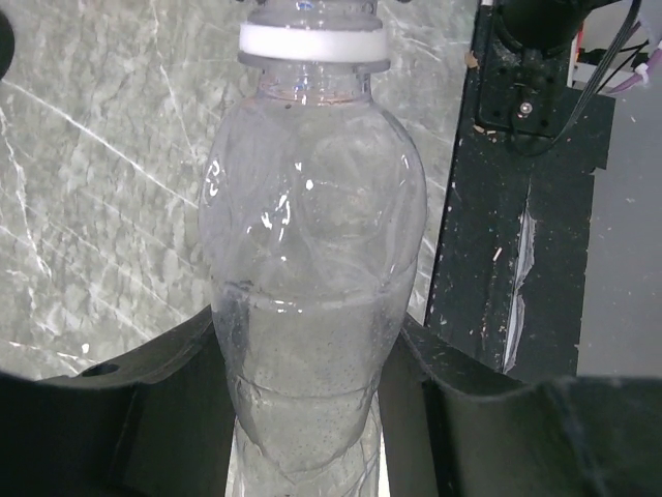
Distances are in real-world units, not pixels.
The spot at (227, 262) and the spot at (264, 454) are 5 centimetres apart.
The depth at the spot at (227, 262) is 8 centimetres.
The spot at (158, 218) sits 33 centimetres from the camera.
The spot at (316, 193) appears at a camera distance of 8 centimetres.
